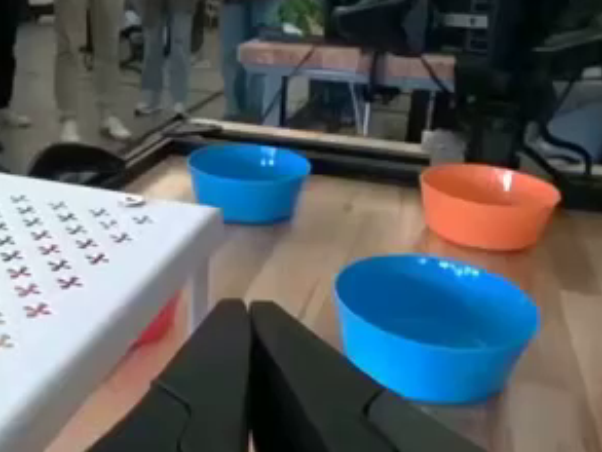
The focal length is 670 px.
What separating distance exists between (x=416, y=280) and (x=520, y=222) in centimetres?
19.3

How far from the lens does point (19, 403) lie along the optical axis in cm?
12.7

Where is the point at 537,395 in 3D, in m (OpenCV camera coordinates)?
(0.141, 0.103, 0.431)

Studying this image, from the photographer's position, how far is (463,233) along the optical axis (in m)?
0.64

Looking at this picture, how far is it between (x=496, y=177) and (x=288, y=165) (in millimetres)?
203

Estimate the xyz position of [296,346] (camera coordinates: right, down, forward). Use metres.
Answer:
(-0.001, 0.016, 0.088)

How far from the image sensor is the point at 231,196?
0.62 metres

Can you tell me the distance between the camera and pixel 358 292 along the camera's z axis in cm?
45.1

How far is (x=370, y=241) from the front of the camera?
24.41 inches

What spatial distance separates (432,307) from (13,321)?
352mm

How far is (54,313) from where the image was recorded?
0.16m

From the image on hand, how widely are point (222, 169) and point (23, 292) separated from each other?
542 millimetres

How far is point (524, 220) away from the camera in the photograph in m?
0.62

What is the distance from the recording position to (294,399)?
0.07 m

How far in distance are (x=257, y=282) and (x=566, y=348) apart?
0.22 meters

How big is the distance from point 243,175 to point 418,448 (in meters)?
0.65

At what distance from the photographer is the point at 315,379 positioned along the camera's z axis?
0.256 ft

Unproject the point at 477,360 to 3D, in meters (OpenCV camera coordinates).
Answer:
(0.095, 0.074, 0.387)
